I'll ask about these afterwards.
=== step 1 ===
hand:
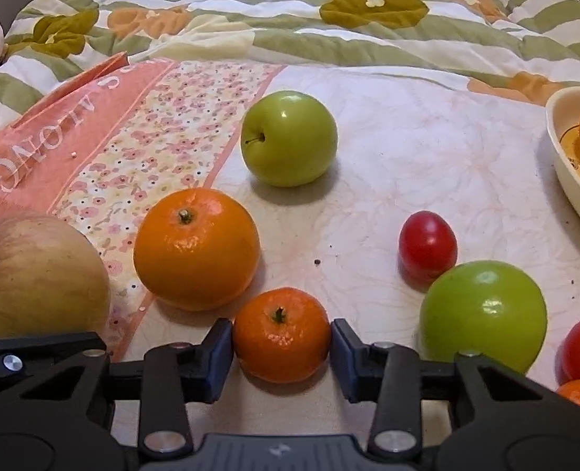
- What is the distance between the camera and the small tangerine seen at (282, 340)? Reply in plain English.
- 12.7 cm or so.
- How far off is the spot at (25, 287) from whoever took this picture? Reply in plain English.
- It's 12.1 cm away.
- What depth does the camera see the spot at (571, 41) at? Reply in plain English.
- Somewhere near 72.5 cm.
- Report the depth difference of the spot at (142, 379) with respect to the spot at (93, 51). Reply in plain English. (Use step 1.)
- Roughly -72.7 cm.
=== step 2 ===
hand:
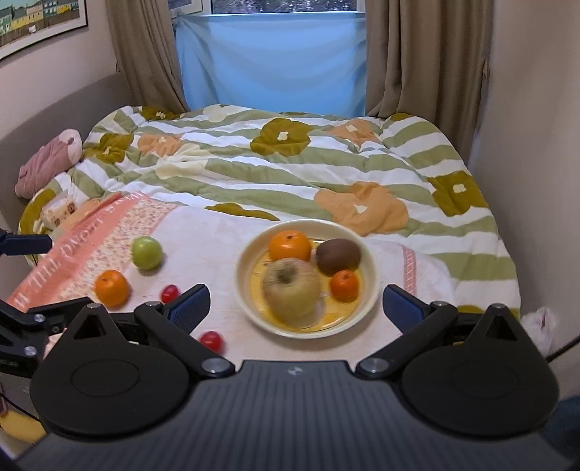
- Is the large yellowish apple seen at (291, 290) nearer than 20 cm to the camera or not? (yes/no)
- no
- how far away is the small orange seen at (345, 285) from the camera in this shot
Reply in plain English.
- Roughly 33.7 cm.
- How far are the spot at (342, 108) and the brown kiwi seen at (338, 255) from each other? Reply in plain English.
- Looks like 131.3 cm.
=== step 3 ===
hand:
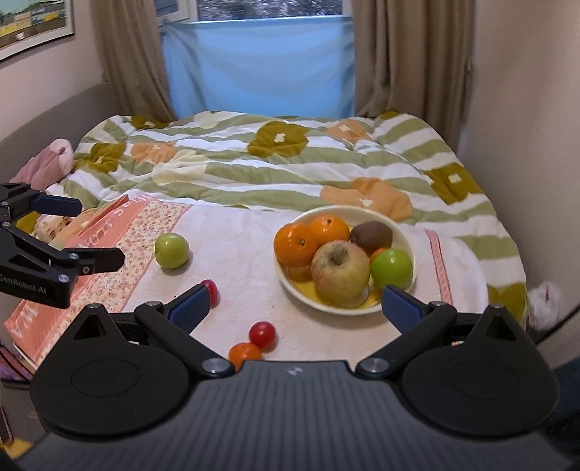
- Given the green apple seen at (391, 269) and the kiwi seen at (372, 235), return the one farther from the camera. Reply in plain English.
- The kiwi, it's more distant.
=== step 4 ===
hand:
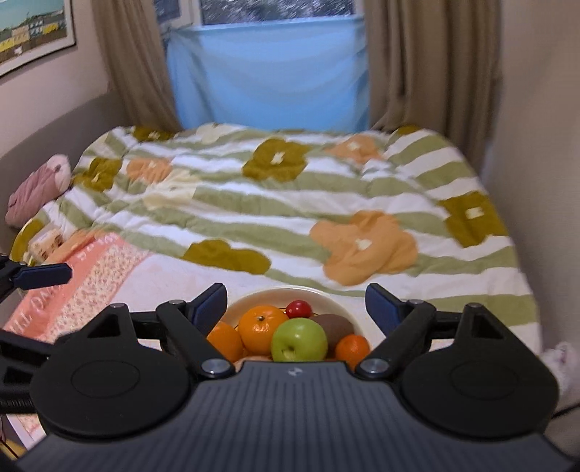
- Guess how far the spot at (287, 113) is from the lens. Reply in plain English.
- It's about 139.1 cm away.
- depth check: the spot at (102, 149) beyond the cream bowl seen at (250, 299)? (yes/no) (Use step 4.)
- yes
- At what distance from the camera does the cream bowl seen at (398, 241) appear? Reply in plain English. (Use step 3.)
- Depth: 38.8 cm.
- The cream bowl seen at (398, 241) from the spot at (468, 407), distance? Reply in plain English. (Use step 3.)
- The distance is about 37.2 cm.
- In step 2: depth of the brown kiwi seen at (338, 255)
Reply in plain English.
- It's about 36.8 cm away.
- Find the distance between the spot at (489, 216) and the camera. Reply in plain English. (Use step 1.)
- Depth: 20.5 cm.
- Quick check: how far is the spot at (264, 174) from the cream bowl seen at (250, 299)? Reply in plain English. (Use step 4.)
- My estimate is 65.3 cm.
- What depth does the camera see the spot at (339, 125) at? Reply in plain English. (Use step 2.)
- About 117.8 cm from the camera.
